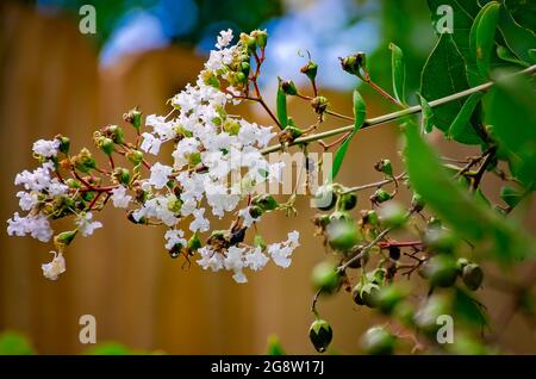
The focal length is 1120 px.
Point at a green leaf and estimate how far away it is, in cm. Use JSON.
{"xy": [444, 80], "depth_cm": 52.7}
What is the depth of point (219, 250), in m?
0.498
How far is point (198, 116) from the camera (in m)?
0.488
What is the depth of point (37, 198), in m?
0.490
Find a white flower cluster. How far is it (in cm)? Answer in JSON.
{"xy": [176, 185], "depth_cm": 49.2}
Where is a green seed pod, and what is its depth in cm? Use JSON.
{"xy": [441, 271], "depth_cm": 45.0}
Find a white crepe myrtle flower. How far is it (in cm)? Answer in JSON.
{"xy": [30, 227], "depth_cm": 48.9}
